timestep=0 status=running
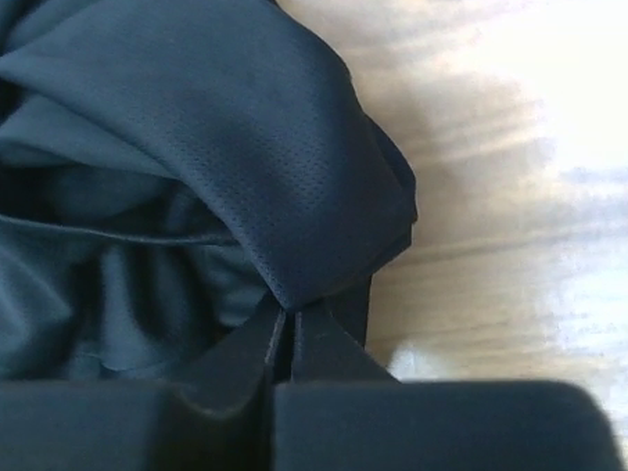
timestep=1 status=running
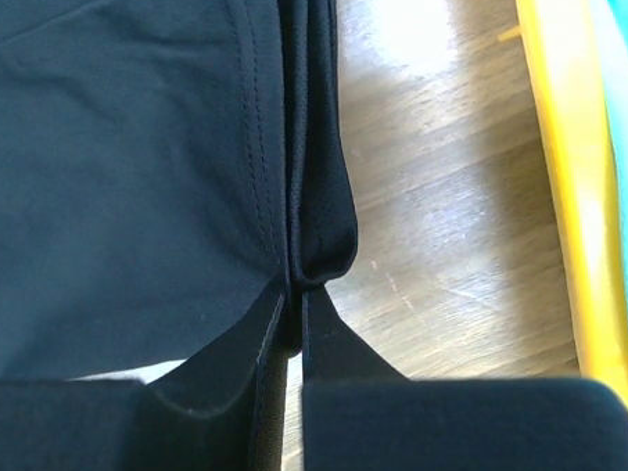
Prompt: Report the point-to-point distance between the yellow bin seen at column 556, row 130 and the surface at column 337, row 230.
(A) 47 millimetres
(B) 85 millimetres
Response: B

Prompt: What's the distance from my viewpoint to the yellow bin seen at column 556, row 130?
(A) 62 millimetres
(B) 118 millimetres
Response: B

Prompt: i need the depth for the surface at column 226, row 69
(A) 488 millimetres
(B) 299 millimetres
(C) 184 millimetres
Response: C

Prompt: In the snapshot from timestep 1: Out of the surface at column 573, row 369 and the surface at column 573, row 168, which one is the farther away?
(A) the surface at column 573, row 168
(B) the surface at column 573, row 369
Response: B

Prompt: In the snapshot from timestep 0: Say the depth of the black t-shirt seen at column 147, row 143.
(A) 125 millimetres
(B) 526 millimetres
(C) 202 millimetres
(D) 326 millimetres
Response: A

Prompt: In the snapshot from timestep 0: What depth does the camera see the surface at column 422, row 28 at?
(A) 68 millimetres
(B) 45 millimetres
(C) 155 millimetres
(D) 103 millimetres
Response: C

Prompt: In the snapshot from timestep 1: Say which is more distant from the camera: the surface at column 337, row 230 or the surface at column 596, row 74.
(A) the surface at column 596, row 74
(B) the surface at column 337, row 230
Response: B

